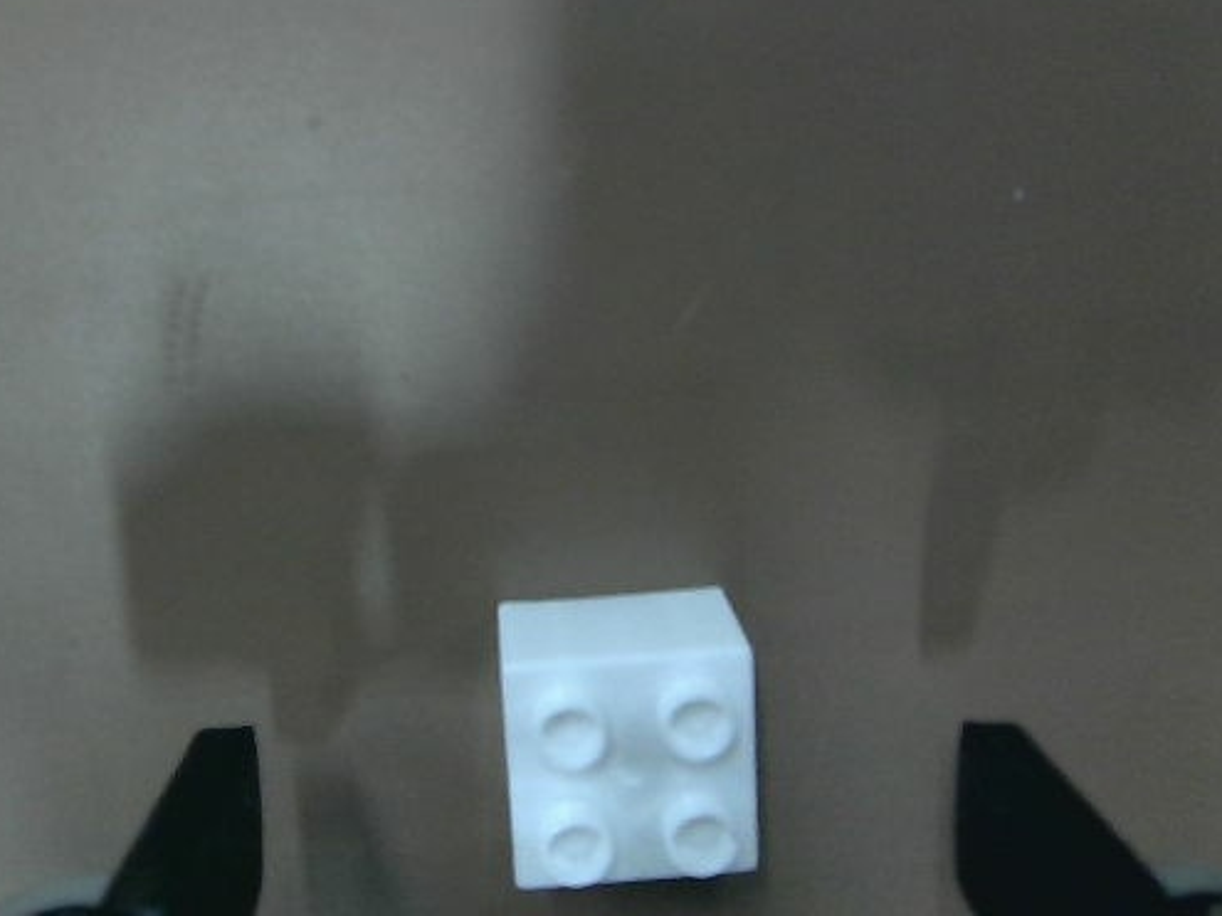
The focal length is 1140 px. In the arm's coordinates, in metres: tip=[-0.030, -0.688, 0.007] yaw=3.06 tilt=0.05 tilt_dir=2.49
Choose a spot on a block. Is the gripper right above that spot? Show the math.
Block: at (623, 717)
Going straight down, the gripper lands at: (613, 738)
Gap right in the picture ≈ 0.001 m
Gap up in the picture ≈ 0.006 m
Picture right, in the arm's axes = (cos(yaw), sin(yaw)) = (cos(3.06), sin(3.06)) = (-0.997, 0.082)
Picture up, in the arm's axes = (-sin(yaw), cos(yaw)) = (-0.082, -0.997)
Move = gap right × picture right + gap up × picture up = 0.001 × (-0.997, 0.082) + 0.006 × (-0.082, -0.997) = (-0.001, -0.006) m
Target = tip + move = (-0.030, -0.688) + (-0.001, -0.006) = (-0.031, -0.694) m
Distance to move = √((-0.001)² + (-0.006)²) = 0.006 m
Lined up (within 0.02 m)? 0.006 < 0.02, so yes
